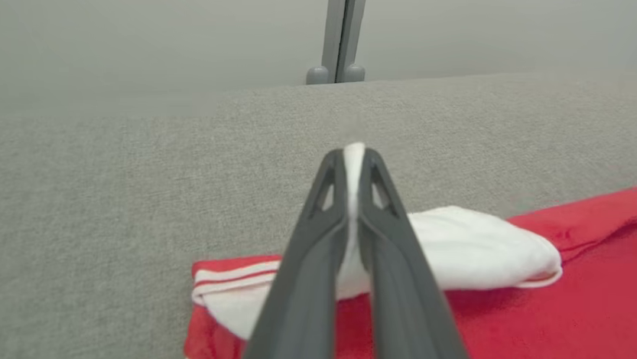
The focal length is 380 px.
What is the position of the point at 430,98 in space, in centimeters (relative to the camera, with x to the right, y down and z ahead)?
(10.8, -7.8, 34.7)

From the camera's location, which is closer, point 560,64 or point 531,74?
point 531,74

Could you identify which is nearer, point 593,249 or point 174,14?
point 593,249

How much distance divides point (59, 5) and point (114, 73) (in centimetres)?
10.7

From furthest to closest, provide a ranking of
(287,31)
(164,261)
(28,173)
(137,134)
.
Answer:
(287,31) → (137,134) → (28,173) → (164,261)

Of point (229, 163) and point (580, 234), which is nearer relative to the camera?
point (580, 234)

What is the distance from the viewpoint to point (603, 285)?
18.8 cm

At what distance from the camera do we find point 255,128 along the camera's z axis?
0.928ft

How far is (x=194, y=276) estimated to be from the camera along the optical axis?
0.18 meters

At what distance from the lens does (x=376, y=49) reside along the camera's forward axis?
63.6 centimetres

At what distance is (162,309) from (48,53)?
49.9 centimetres

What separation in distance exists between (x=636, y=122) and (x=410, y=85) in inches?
9.43

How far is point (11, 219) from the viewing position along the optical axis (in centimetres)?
20.8

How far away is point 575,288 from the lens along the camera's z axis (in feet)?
0.61

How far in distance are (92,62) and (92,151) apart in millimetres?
359

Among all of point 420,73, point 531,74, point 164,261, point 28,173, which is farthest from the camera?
point 420,73

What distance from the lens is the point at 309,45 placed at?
23.53 inches

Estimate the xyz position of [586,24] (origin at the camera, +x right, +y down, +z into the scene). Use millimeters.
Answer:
(581, -333, 707)

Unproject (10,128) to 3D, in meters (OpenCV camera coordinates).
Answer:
(-0.211, -0.035, 0.272)

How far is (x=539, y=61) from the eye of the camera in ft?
2.46

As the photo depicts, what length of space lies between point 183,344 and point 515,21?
76.2 cm

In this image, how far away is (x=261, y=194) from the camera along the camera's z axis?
229 mm

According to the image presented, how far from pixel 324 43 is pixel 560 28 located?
52.1cm
